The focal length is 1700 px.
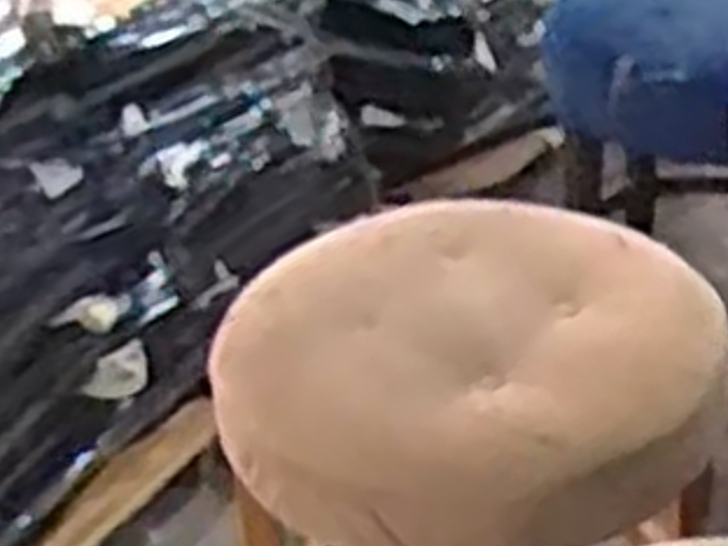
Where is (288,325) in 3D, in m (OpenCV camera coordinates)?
(-0.066, 0.047, 1.569)

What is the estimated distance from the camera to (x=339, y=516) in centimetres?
155.0

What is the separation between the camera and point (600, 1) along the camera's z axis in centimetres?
228.2

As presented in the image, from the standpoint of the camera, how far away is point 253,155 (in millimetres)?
2295

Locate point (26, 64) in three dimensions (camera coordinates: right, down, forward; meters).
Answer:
(-0.371, -0.234, 2.005)

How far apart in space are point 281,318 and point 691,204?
1.240 meters

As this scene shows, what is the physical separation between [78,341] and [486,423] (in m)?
0.835

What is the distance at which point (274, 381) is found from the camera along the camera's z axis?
5.057ft

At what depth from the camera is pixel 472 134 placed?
290.8 centimetres

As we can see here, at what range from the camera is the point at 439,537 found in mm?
1502

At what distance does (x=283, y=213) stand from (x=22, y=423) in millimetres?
487

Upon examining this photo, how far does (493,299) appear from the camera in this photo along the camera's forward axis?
157.3cm

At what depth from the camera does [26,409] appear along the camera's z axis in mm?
2083

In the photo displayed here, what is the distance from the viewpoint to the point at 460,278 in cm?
160.2

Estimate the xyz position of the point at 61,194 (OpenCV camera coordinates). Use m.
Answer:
(-0.343, -0.090, 2.061)
